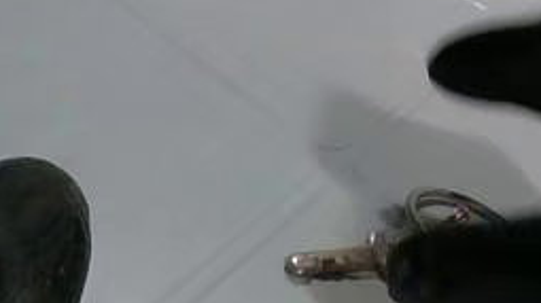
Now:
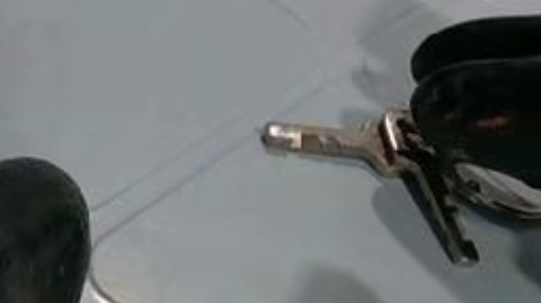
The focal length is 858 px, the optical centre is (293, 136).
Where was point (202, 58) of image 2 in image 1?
[204, 177]
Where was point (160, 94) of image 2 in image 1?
[168, 218]
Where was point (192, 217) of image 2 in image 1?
out of view
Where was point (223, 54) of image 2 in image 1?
[224, 171]
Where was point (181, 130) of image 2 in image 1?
[189, 251]
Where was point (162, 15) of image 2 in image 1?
[165, 139]
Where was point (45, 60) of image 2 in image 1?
hidden
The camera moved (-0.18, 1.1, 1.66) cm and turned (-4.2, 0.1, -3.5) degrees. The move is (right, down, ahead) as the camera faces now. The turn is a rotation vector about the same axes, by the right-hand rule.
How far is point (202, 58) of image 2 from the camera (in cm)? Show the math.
In image 1: (204, 177)
Lens distortion: small
With the camera's turn undone = (204, 177) rotated by (4.2, -0.1, 3.5) degrees = (202, 109)
Shift in y = 109 - 58 = 51 px
Pixels from centre = 109 - 136 = -27 px
Depth = (focal length * move down - pixels from centre * move ahead) / shift = (858 * 1.1 - (-27) * 1.66) / 51 = (943.8 - (-44.82)) / 51 = 988.62 / 51 = 19.4 cm
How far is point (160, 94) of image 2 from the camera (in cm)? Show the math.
In image 1: (168, 218)
Lens distortion: small
With the camera's turn undone = (168, 218) rotated by (4.2, -0.1, 3.5) degrees = (164, 147)
Shift in y = 147 - 94 = 53 px
Pixels from centre = 147 - 136 = 11 px
Depth = (focal length * move down - pixels from centre * move ahead) / shift = (858 * 1.1 - 11 * 1.66) / 53 = (943.8 - 18.26) / 53 = 925.54 / 53 = 17.5 cm
